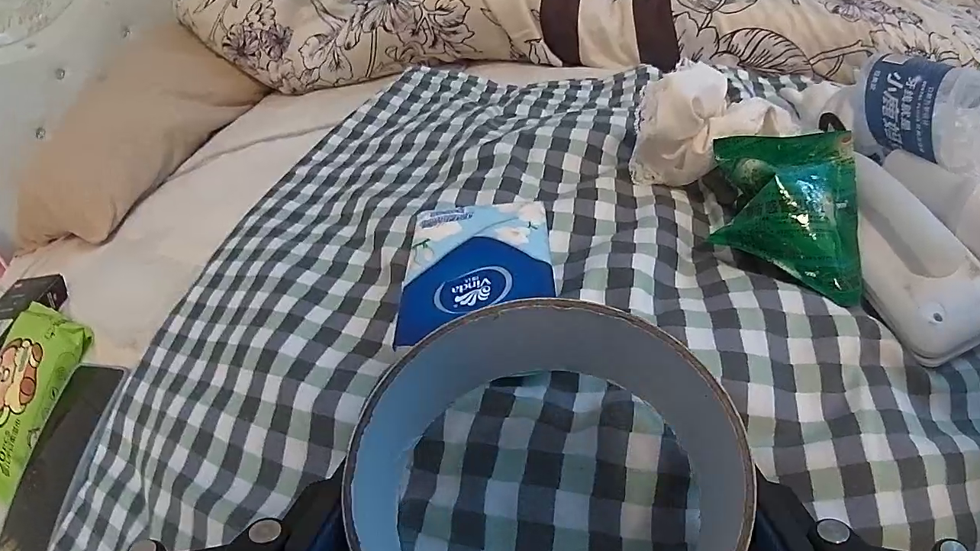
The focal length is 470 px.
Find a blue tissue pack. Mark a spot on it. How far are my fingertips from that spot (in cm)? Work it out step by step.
Where the fingertips would meet: pixel (547, 435), depth ≈ 13.1 cm
Blue tissue pack: pixel (478, 256), depth ≈ 16.0 cm
Ahead = object depth - fingertip depth = 16.0 - 13.1 = 2.9 cm
Right of the fingertips ≈ -2.4 cm
Down from the fingertips ≈ -5.4 cm
Distance = sqrt(ahead^2 + right^2 + down^2) = sqrt(2.9^2 + (-2.4)^2 + (-5.4)^2) = 6.6 cm
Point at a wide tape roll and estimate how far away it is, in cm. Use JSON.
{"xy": [525, 336], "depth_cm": 10.8}
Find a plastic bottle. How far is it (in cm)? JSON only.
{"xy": [910, 98], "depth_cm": 16.8}
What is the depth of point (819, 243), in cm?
16.1
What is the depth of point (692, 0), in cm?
33.3
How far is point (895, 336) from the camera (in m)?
0.139
